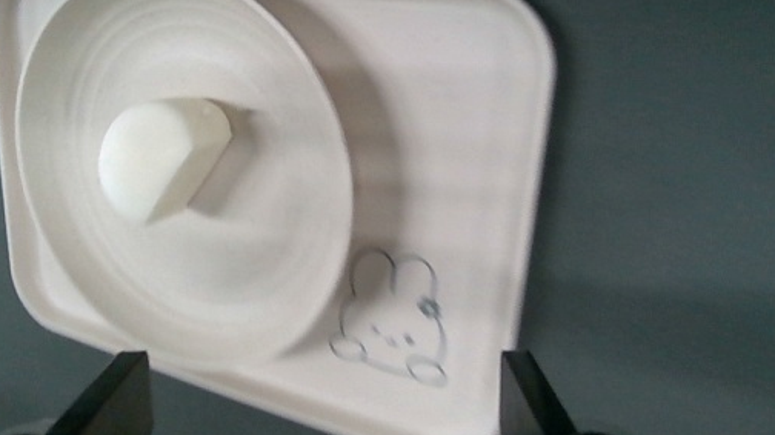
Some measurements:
Would the bun survive a crop that discards the right half of the image?
A: yes
B: no
A

Pulling the bun to centre it in the picture: is the leading edge its right or left side?
A: right
B: left
A

